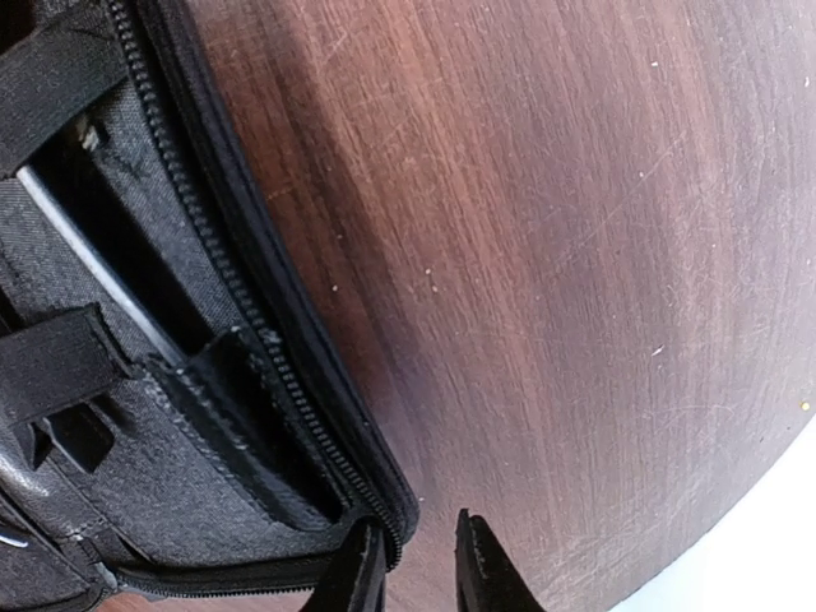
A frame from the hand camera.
<question>Is the black case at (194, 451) positioned less than 100 mm from the arm's fingertips?</question>
<answer>yes</answer>
<question>How far must I push the gripper forward so the fingertips line up with the zipper at (208, 230) in millimeters? Just the number.</question>
<answer>10</answer>
<question>how much the gripper must go left-right, up-down and front-back for touching the black strap at (83, 50) in millimeters? Just the number. Use signs: + is right and down and forward.</question>
<answer>(-62, -108, 5)</answer>
<question>Quick one: lateral offset from the jaws to the zipper at (208, 230) in millimeters? Just the number. Use signs: + is right.</question>
<answer>-40</answer>
